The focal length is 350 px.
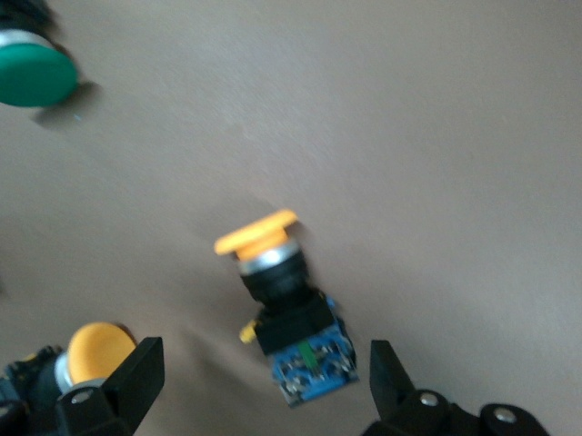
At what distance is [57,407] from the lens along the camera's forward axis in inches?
4.01

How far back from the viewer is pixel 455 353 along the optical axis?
0.171 m

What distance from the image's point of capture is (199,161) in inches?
6.88

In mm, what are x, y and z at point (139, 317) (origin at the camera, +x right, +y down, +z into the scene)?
(-78, 50, 177)

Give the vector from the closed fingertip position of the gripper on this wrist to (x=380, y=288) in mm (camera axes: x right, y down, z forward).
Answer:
(53, -26, 8)

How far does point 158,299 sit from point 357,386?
0.109 metres

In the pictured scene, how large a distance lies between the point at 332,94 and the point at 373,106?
21 mm

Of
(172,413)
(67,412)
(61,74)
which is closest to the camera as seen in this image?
(67,412)

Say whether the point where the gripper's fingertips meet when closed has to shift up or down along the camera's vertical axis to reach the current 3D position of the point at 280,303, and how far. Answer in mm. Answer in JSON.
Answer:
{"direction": "up", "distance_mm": 25}

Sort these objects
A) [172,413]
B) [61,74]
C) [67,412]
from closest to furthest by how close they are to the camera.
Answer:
[67,412] → [61,74] → [172,413]

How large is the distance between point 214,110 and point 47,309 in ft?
0.437

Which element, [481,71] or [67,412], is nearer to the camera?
[67,412]

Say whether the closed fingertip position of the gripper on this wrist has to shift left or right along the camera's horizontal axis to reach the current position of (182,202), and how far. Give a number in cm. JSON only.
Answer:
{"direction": "left", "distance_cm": 4.5}

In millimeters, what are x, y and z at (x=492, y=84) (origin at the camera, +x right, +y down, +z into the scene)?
(96, -65, 168)

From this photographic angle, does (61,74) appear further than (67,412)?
Yes

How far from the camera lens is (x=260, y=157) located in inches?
6.83

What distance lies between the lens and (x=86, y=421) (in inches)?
3.78

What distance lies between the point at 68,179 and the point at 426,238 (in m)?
0.182

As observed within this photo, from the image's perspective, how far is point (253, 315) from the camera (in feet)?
0.573

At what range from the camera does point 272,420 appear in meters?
0.175

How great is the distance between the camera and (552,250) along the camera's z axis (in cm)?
16.8

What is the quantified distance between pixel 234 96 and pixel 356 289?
0.112 m

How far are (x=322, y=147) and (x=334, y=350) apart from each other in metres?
0.093

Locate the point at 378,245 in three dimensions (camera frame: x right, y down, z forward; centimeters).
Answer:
(4.2, 1.3, 17.2)

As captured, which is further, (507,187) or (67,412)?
(507,187)

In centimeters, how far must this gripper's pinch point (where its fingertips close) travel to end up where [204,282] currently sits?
4.5

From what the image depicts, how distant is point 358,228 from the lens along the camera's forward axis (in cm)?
17.2
